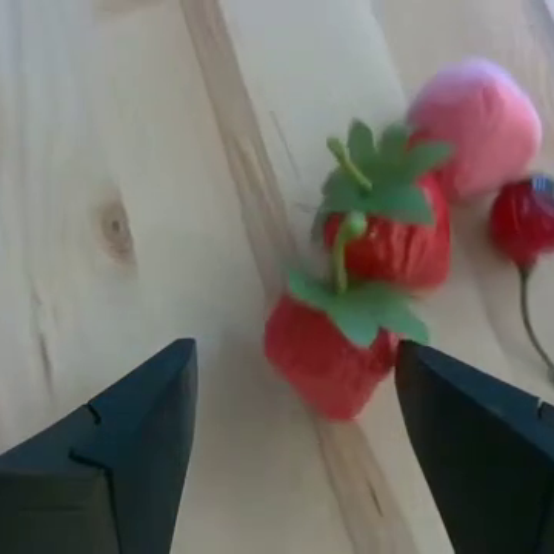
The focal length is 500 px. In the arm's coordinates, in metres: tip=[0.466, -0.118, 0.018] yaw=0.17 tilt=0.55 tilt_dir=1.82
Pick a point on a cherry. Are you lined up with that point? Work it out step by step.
Cherry: at (536, 216)
Going straight down, the gripper lands at: (310, 359)
Gap right in the image ≈ 0.055 m
Gap up in the image ≈ 0.034 m
Image right, in the arm's axes = (cos(yaw), sin(yaw)) = (cos(0.17), sin(0.17)) = (0.986, 0.169)
Image up, in the arm's axes = (-sin(yaw), cos(yaw)) = (-0.169, 0.986)
Move = gap right × image right + gap up × image up = 0.055 × (0.986, 0.169) + 0.034 × (-0.169, 0.986) = (0.048, 0.043) m
Target = tip + move = (0.466, -0.118) + (0.048, 0.043) = (0.514, -0.075) m
Distance to move = √(0.048² + 0.043²) = 0.064 m
Lined up (within 0.02 m)? 0.064 ≥ 0.02, so no
